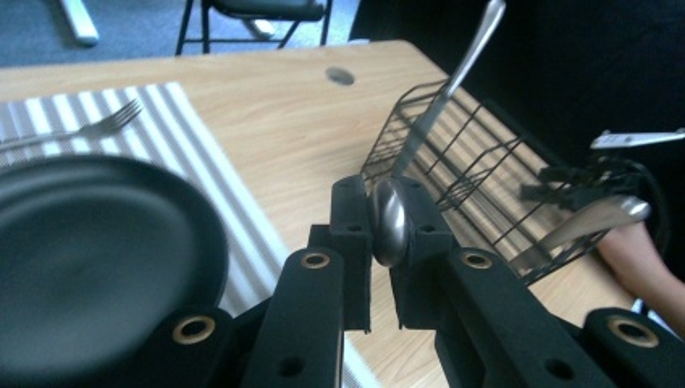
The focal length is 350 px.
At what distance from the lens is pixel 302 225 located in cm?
36.8

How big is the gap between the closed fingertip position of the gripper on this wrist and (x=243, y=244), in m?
0.24

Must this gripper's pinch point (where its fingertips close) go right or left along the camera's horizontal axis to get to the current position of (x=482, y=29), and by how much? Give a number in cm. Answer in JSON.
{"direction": "right", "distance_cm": 13.6}

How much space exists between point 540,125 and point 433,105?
1.20m

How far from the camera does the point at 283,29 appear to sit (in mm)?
1780

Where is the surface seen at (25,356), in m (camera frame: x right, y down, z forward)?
(-0.205, 0.104, 0.225)

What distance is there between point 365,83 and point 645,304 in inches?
19.68

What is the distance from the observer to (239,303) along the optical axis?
29.8cm

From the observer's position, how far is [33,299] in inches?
9.66

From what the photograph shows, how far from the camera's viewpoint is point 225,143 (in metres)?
0.41

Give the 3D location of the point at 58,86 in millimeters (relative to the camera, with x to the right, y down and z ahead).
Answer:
(-313, -119, 383)

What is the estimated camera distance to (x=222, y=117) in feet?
1.41

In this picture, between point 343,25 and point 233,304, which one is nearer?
point 233,304

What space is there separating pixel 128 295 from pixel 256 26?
1.74m

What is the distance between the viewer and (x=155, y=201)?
318 millimetres

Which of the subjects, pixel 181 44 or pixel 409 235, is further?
pixel 181 44

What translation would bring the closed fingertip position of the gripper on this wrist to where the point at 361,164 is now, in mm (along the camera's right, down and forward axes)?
(14, -47, 344)

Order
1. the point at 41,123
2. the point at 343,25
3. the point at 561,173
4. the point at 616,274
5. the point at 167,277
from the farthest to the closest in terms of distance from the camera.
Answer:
the point at 343,25 > the point at 561,173 > the point at 616,274 > the point at 41,123 > the point at 167,277

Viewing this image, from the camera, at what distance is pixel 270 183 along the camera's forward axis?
15.36 inches

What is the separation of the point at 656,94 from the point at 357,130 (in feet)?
3.67

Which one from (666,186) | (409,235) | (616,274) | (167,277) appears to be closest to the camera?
(409,235)

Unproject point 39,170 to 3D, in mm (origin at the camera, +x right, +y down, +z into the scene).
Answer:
(-247, -19, 283)

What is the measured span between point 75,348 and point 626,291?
60.1 cm

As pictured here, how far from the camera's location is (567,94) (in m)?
1.25

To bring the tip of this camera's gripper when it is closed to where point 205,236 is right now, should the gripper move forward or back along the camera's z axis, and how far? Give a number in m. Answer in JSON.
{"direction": "forward", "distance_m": 0.191}

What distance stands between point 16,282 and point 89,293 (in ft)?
0.15
